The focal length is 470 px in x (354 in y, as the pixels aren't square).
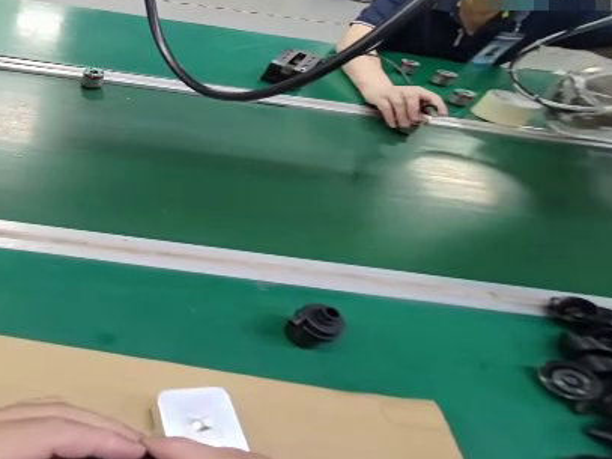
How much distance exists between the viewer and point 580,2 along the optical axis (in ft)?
3.51

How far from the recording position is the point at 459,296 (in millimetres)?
631

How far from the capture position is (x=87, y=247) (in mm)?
440

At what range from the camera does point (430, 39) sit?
125.2 centimetres

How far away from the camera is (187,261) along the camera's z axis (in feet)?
1.59

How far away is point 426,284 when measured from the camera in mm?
621

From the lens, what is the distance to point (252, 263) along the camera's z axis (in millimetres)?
524

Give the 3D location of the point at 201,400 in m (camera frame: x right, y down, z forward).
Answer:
(-0.071, 0.148, 0.372)

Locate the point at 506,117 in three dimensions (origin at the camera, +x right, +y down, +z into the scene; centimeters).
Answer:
(35.9, -28.9, 110.2)

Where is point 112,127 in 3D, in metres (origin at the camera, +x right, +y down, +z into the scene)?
(-0.253, -0.178, 0.648)

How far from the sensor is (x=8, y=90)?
58.0 cm

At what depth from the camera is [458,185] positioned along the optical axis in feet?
3.05
